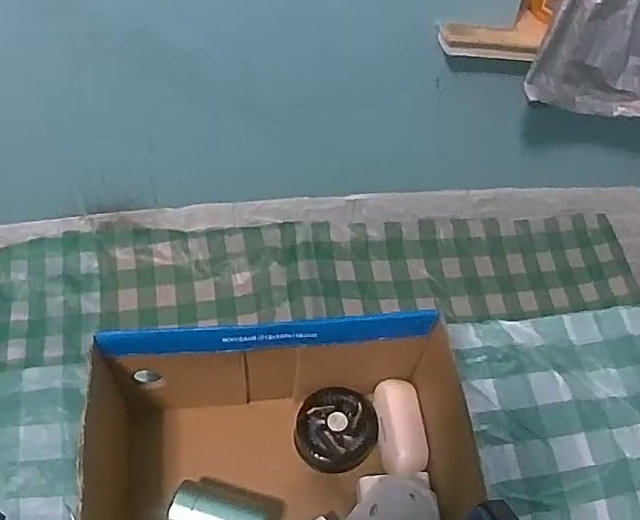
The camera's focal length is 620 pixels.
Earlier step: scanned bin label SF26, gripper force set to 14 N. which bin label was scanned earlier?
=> SF26
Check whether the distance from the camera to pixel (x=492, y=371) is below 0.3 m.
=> No.
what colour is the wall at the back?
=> The wall is a dull blue-green.
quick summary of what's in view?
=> An open box holding a dark round object, a pale rounded bar, a shiny greenish cylinder and a grey item sits on checked cloth in front of a wall.
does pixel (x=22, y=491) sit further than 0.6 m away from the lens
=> No.
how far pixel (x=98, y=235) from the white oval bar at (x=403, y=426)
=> 0.702 m.
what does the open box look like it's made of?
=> It looks like cardboard.
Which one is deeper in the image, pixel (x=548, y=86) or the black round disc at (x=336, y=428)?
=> Pixel (x=548, y=86).
